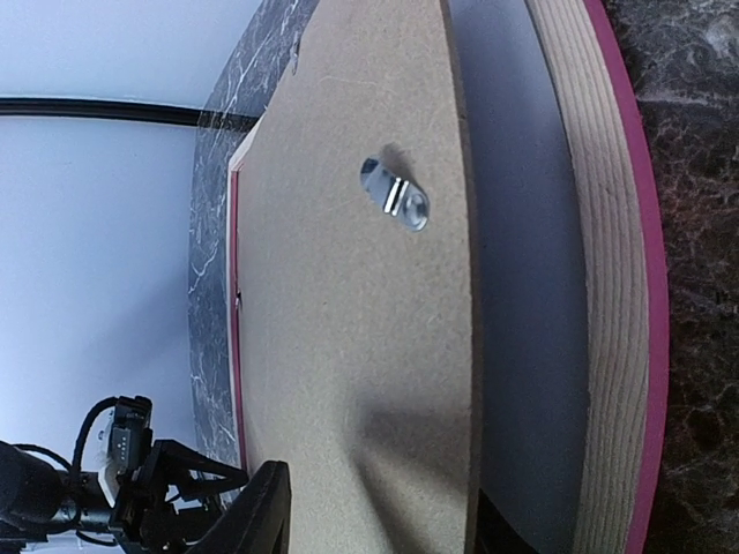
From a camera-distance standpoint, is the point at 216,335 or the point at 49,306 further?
the point at 49,306

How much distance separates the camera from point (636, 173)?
7.5 cm

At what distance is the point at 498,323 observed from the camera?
11.5 cm

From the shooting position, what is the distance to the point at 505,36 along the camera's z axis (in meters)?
0.107

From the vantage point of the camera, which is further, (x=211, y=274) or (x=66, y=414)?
(x=66, y=414)

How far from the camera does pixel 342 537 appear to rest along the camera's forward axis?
0.130 m

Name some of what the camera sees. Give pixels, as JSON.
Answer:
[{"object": "small metal hanger", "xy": [393, 200]}]

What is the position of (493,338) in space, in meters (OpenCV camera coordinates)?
(0.041, 0.019, 0.116)

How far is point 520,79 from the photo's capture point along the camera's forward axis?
104 mm

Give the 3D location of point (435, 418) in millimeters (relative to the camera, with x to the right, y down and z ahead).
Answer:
(17, 31, 84)

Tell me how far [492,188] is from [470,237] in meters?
0.046

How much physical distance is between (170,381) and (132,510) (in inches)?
21.64

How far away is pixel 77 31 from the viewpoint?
40.9 centimetres

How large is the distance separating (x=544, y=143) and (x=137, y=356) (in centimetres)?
80.4

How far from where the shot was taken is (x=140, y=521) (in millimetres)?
228

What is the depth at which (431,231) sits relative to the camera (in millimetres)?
90

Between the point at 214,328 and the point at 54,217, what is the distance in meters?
0.468
